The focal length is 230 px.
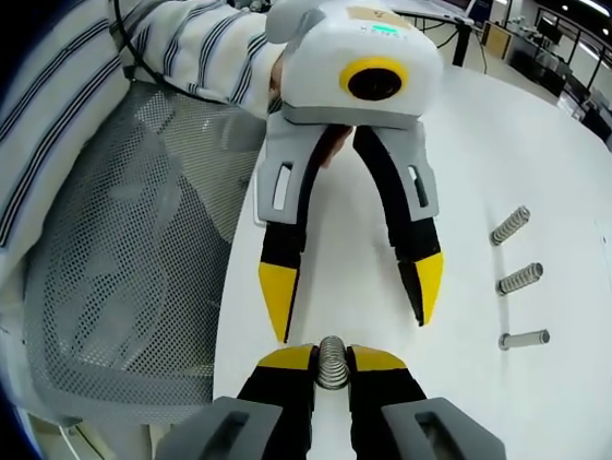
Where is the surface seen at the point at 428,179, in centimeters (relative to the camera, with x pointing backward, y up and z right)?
(-12.6, 3.2, 7.4)

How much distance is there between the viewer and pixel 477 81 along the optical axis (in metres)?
0.350

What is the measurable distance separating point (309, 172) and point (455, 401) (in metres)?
0.213

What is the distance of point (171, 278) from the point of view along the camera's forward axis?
19.8 cm

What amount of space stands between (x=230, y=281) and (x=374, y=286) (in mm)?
131

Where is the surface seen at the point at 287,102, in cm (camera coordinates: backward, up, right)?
(-10.2, 6.3, -1.0)

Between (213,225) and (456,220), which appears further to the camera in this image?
(213,225)

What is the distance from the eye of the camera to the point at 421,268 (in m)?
0.122

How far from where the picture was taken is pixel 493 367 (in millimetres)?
126

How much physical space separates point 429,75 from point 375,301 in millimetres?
164

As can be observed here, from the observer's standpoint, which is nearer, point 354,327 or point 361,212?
point 354,327

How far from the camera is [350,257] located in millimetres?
199

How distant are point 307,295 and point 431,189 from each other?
12.8 centimetres

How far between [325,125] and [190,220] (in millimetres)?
181

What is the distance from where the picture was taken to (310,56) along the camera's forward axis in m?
0.072

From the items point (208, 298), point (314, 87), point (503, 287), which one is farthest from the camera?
point (208, 298)

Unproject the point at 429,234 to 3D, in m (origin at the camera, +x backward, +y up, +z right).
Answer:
(-0.123, -0.002, 0.073)

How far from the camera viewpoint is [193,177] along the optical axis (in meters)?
0.246

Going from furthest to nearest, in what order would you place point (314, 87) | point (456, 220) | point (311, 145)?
point (456, 220) → point (311, 145) → point (314, 87)

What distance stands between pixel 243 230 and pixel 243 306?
0.077 meters

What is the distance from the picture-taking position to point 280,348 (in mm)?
172

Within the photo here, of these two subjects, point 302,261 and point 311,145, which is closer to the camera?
point 311,145

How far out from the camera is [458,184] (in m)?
0.220
